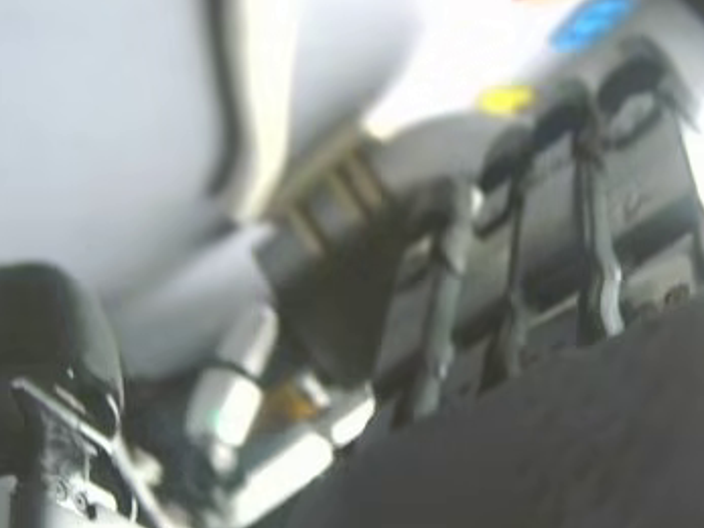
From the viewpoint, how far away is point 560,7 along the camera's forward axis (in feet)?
1.253

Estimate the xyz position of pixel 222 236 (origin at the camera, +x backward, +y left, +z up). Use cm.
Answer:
(-46.5, 8.8, 1.9)

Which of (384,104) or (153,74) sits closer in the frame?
(153,74)

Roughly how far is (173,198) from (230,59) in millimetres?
120

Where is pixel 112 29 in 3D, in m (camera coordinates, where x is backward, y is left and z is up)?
(-0.244, 0.084, 0.083)

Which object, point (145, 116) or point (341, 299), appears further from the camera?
point (341, 299)

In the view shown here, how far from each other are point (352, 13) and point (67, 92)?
12.2 centimetres

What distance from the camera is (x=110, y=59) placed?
0.844ft

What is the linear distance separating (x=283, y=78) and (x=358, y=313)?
179 millimetres

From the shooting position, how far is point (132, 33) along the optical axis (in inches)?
9.80

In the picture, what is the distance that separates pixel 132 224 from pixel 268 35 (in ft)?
0.531

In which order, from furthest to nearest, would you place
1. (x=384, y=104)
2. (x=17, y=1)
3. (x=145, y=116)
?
(x=384, y=104) > (x=145, y=116) > (x=17, y=1)

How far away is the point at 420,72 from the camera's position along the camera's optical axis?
1.239ft

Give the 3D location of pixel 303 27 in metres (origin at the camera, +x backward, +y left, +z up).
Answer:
(-0.288, 0.021, 0.102)

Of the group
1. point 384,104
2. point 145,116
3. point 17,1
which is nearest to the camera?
point 17,1

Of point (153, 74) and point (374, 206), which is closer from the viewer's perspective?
point (153, 74)

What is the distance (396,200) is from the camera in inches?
15.78

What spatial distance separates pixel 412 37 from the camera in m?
0.338

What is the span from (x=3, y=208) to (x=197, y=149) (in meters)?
0.091

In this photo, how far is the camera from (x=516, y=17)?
1.213 ft

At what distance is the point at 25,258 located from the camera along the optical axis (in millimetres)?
370

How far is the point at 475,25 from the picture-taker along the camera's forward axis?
35.7cm

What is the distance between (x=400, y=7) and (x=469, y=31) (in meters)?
0.067
